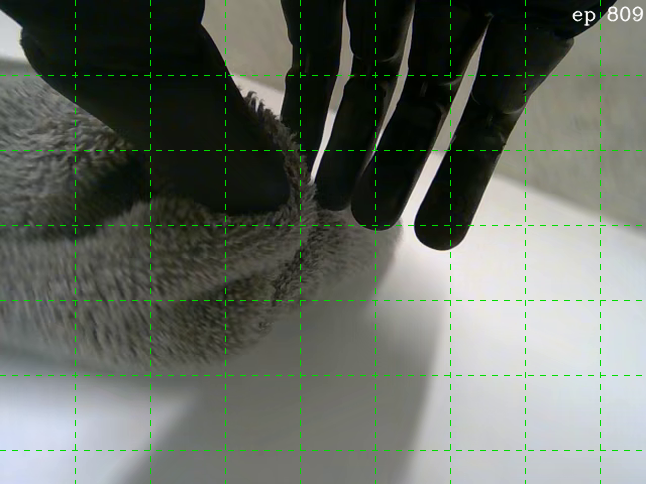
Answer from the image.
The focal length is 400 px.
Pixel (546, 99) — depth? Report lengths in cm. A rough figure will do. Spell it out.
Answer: Fifty-four centimetres
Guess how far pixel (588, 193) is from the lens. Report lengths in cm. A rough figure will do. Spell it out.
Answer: Fifty-six centimetres
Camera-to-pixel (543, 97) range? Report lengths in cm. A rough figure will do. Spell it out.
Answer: Fifty-four centimetres
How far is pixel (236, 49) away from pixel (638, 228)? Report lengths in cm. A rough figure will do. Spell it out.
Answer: Sixty-eight centimetres
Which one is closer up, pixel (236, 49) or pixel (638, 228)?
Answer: Pixel (638, 228)
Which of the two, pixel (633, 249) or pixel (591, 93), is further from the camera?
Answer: Pixel (591, 93)
